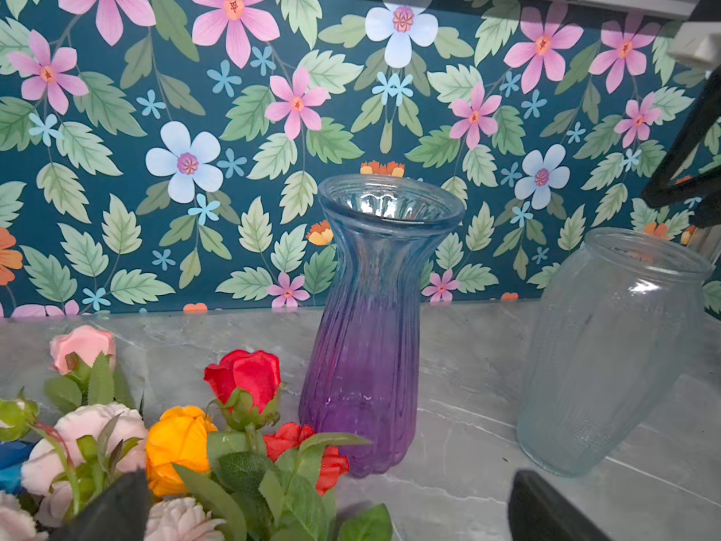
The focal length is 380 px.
<question>Toward the purple-and-blue ribbed vase: must the blooms shift left or right in the frame?</question>
<answer>Right.</answer>
<question>vertically in the picture, does the blooms go down or up to reach the purple-and-blue ribbed vase?</question>
<answer>Up.</answer>
